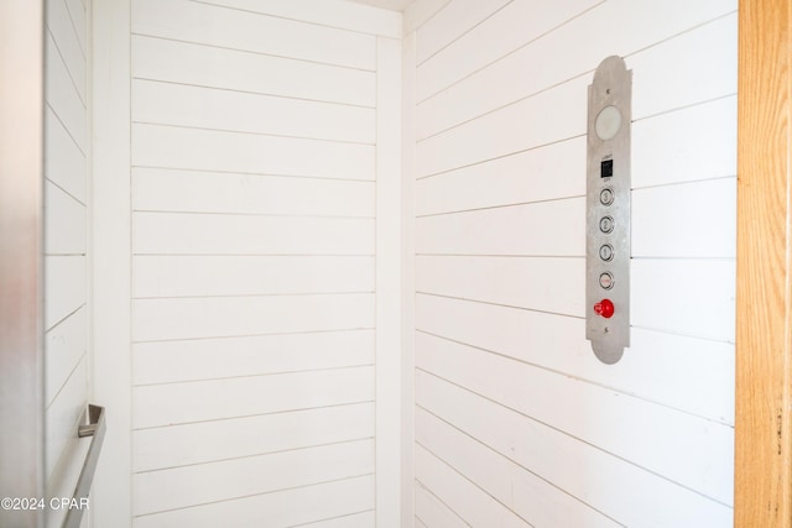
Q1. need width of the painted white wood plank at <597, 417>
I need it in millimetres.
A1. 121

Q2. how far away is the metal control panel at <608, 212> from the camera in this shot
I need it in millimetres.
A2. 1150

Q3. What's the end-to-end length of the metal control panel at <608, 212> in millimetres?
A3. 647

